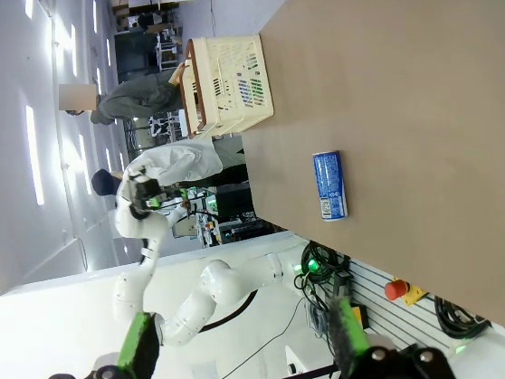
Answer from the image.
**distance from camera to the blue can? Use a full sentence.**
The camera sees the blue can at a depth of 61.6 centimeters.

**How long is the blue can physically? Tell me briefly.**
The estimated length of the blue can is 13.3 centimeters.

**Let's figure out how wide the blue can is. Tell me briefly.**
Measured across, the blue can comes to 5.2 centimeters.

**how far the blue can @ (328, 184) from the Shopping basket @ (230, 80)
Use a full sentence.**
Measured in 3D, the distance from the blue can to the Shopping basket is 44.2 centimeters.

